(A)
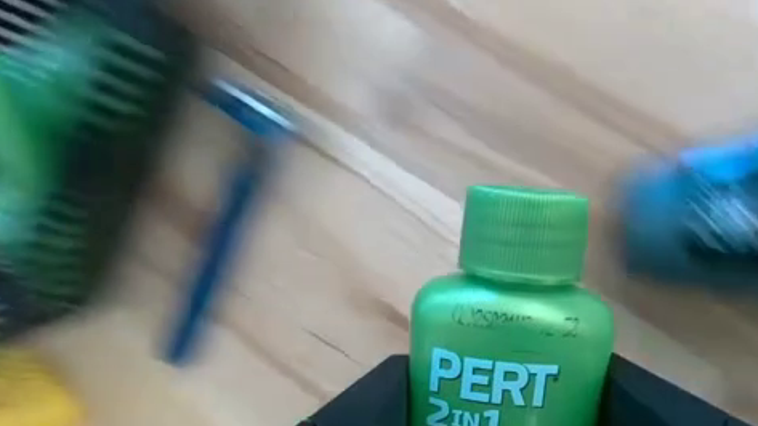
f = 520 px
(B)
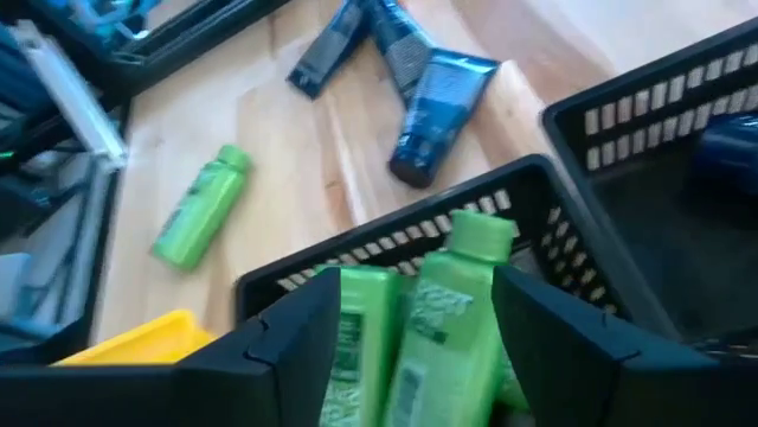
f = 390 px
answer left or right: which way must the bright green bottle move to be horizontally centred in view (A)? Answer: left
